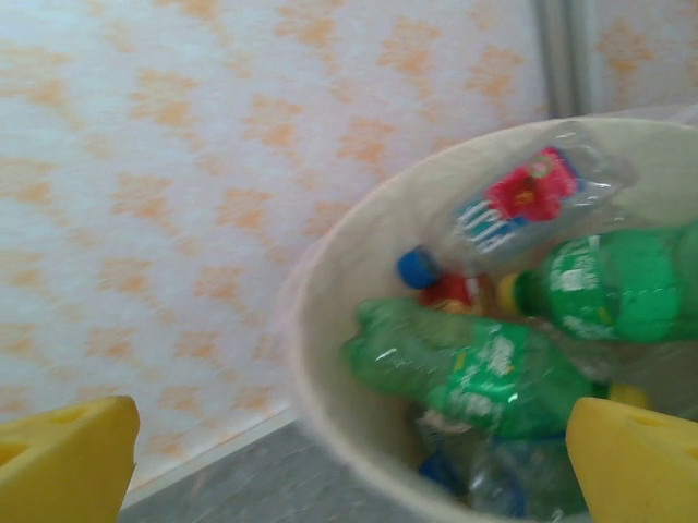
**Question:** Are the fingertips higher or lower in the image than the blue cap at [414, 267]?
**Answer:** Lower.

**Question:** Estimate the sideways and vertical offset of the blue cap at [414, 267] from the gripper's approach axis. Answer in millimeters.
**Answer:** Right by 48 mm; down by 83 mm.

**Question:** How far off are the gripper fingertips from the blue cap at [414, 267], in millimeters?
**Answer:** 252 mm.

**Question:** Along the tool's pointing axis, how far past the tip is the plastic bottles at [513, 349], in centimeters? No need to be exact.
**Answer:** 11 cm.

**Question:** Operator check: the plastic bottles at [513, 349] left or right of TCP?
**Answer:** Right.

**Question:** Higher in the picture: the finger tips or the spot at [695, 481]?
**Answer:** The finger tips.

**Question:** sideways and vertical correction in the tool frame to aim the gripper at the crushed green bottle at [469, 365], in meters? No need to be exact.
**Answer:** Right by 0.06 m; down by 0.08 m.

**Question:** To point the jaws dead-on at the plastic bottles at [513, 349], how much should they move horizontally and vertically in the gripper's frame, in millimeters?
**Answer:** Right by 85 mm; down by 71 mm.

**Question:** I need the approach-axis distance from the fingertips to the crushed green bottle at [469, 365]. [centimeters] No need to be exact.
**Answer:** 11 cm.

